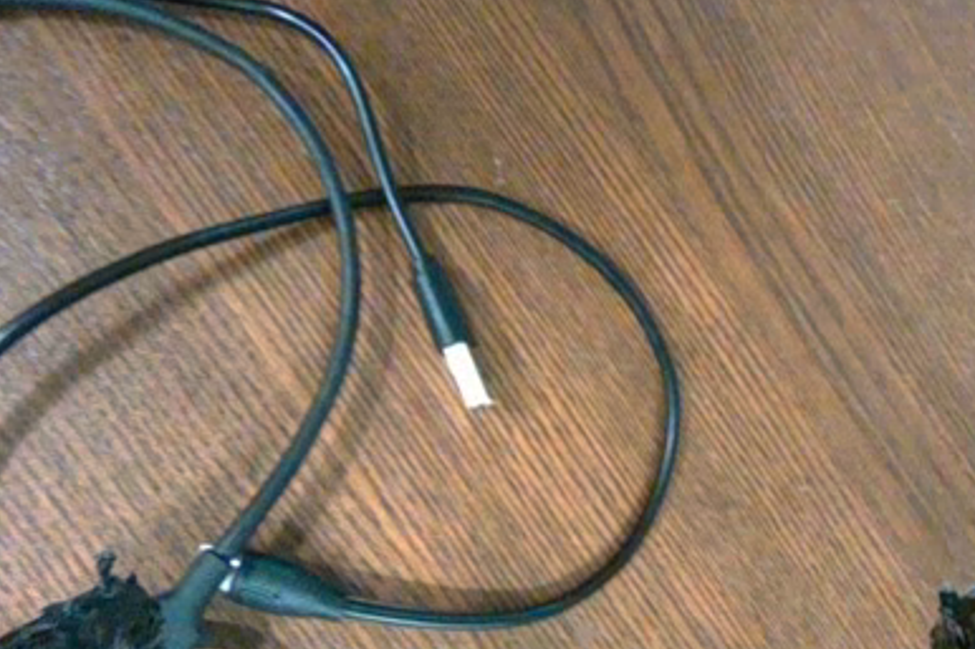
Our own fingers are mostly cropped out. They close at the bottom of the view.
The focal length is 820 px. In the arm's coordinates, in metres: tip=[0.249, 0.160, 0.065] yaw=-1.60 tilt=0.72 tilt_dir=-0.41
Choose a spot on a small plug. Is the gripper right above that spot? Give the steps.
Small plug: at (438, 296)
Where the gripper would land: (441, 581)
Error right in the image ≈ -0.005 m
Error up in the image ≈ 0.058 m
Image right, in the arm's axes = (cos(yaw), sin(yaw)) = (cos(-1.60), sin(-1.60)) = (-0.029, -1.000)
Image up, in the arm's axes = (-sin(yaw), cos(yaw)) = (1.000, -0.029)
Move = error right × image right + error up × image up = -0.005 × (-0.029, -1.000) + 0.058 × (1.000, -0.029) = (0.058, 0.003) m
New position = tip + move = (0.249, 0.160) + (0.058, 0.003) = (0.307, 0.163) m
Length of the move = √(0.058² + 0.003²) = 0.058 m
Lined up (within 0.02 m)? 0.058 ≥ 0.02, so no
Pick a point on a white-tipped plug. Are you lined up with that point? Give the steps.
White-tipped plug: at (458, 354)
Where the gripper would land: (441, 581)
Error right in the image ≈ 0.001 m
Error up in the image ≈ 0.046 m
Image right, in the arm's axes = (cos(yaw), sin(yaw)) = (cos(-1.60), sin(-1.60)) = (-0.029, -1.000)
Image up, in the arm's axes = (-sin(yaw), cos(yaw)) = (1.000, -0.029)
Move = error right × image right + error up × image up = 0.001 × (-0.029, -1.000) + 0.046 × (1.000, -0.029) = (0.046, -0.002) m
New position = tip + move = (0.249, 0.160) + (0.046, -0.002) = (0.295, 0.158) m
Length of the move = √(0.046² + (-0.002)²) = 0.046 m
Lined up (within 0.02 m)? 0.046 ≥ 0.02, so no
